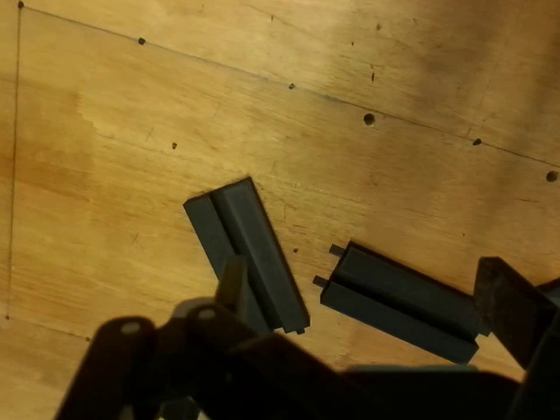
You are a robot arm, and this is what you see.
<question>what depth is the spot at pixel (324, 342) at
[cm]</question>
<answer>42.7 centimetres</answer>
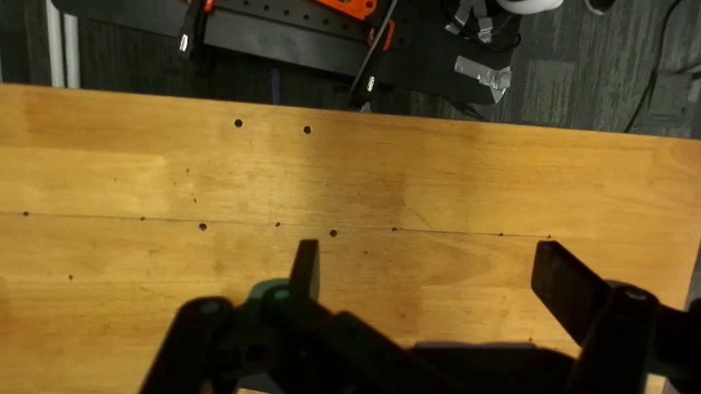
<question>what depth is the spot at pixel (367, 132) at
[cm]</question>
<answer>47.8 centimetres</answer>
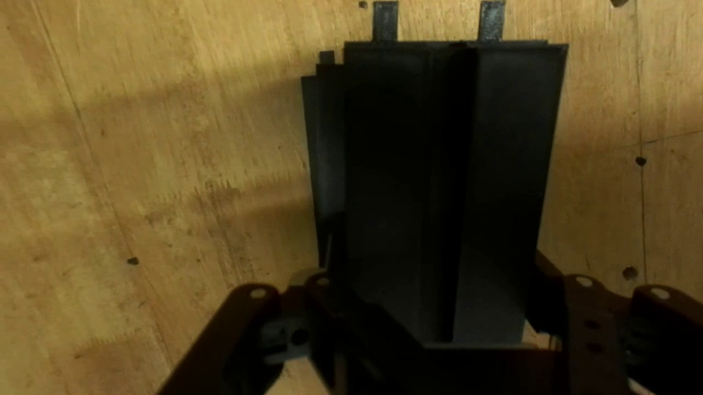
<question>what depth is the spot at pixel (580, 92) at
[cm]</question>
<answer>22.3 centimetres</answer>
